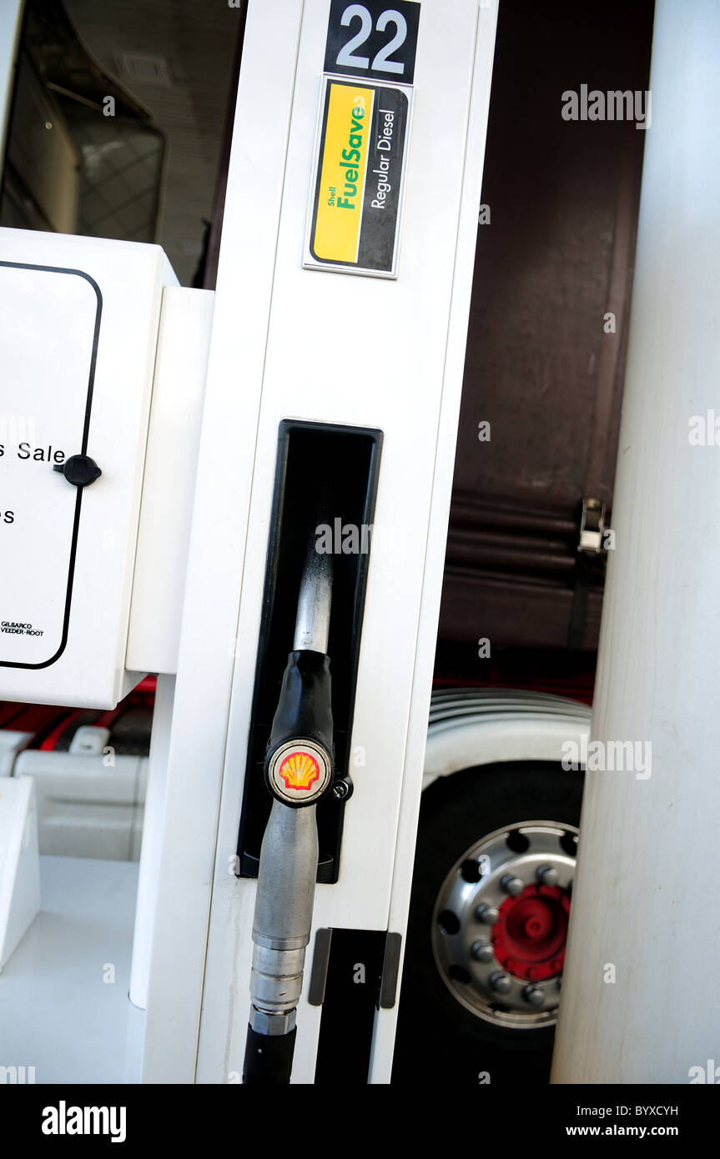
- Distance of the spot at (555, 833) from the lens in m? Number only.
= 3.09
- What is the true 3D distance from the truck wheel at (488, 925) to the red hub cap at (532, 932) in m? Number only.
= 0.13
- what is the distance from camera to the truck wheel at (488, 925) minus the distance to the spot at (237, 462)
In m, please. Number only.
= 1.31
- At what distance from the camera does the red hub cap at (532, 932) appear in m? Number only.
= 3.04
